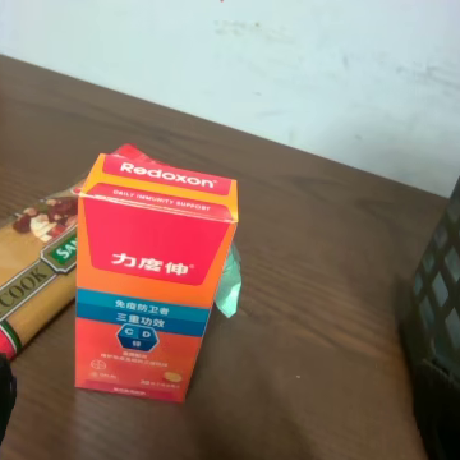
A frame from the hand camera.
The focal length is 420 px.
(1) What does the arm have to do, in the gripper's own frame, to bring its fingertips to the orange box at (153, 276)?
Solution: 2.8 cm to the left, 3.4 cm down, 9.6 cm forward
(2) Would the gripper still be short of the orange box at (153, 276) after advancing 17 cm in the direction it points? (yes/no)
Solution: No
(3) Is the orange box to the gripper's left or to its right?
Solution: left
